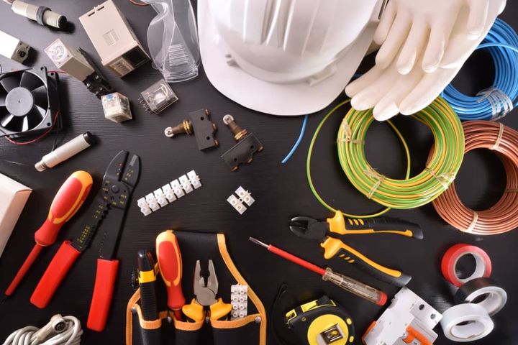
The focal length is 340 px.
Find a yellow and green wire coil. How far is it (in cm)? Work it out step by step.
Location: (390, 186)
Opposite edges: (306, 167), (463, 152)
Apparent size = sqrt((463 - 306)**2 + (167 - 152)**2) = 158 px
Physical size ~ 18.9 cm
Distance = focal length * physical size / apparent size = 340 * 18.9 / 158 = 40.7 cm
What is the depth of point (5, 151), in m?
0.460
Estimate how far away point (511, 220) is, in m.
0.420
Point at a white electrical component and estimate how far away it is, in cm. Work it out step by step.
Location: (169, 192)
Opposite edges: (140, 208), (198, 176)
Apparent size = sqrt((198 - 140)**2 + (208 - 176)**2) = 66 px
Physical size ~ 8.7 cm
Distance = focal length * physical size / apparent size = 340 * 8.7 / 66 = 44.8 cm
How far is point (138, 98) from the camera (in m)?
0.454
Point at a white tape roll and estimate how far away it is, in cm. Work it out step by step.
Location: (466, 323)
Opposite edges: (441, 323), (492, 322)
Apparent size = sqrt((492 - 441)**2 + (323 - 322)**2) = 51 px
Physical size ~ 6.4 cm
Distance = focal length * physical size / apparent size = 340 * 6.4 / 51 = 42.7 cm
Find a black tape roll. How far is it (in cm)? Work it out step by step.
Location: (483, 295)
Opposite edges: (457, 290), (506, 299)
Apparent size = sqrt((506 - 457)**2 + (299 - 290)**2) = 50 px
Physical size ~ 6.3 cm
Distance = focal length * physical size / apparent size = 340 * 6.3 / 50 = 42.8 cm
